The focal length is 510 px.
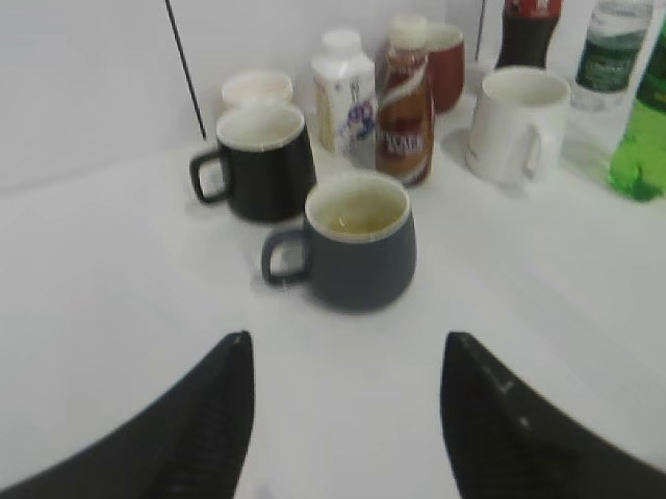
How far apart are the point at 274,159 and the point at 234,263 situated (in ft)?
0.321

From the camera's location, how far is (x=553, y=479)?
0.064m

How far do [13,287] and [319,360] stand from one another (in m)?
0.281

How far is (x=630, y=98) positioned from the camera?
0.621m

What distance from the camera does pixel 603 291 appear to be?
0.403 meters

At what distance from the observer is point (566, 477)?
0.212 ft

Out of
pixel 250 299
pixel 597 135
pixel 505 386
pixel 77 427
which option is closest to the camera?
pixel 505 386

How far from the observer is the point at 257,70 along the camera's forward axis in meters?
0.586

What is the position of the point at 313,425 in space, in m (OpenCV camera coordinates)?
(-0.013, 0.126, 0.335)

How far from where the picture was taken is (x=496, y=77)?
50.4 cm

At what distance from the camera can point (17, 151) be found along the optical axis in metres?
0.525

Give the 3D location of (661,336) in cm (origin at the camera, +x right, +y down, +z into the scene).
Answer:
(23.5, 7.5, 37.0)

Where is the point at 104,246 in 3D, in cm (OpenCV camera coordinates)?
(-21.2, 1.4, 47.8)

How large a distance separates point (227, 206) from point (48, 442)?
25.1 cm

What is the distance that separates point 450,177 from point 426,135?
67 mm

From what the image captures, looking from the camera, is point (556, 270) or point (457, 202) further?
point (457, 202)

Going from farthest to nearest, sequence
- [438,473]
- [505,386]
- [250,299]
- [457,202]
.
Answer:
1. [457,202]
2. [250,299]
3. [438,473]
4. [505,386]

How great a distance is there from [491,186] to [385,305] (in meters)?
0.188

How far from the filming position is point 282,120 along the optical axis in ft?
1.597

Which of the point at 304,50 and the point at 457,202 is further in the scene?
the point at 304,50

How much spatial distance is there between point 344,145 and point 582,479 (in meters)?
0.510

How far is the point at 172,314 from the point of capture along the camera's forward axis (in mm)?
413

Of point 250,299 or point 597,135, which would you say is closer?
point 250,299
